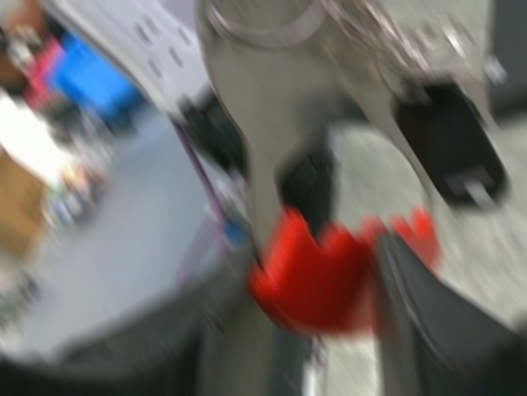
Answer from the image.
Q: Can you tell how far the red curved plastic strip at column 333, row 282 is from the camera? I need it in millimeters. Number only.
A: 132
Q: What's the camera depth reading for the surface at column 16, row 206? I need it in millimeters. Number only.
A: 2770
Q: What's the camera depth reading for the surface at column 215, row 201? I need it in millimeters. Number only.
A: 639
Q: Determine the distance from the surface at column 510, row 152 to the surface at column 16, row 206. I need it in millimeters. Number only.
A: 2668
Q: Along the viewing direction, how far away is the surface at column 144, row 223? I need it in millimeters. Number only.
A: 762
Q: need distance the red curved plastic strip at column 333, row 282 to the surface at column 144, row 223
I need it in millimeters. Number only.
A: 651
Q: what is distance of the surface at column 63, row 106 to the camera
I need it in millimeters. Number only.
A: 1525
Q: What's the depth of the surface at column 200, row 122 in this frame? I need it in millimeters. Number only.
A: 493
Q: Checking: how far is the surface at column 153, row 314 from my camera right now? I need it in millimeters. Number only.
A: 94
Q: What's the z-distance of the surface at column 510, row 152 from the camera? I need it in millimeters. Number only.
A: 424
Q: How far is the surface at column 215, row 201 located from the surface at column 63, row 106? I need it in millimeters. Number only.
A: 1017
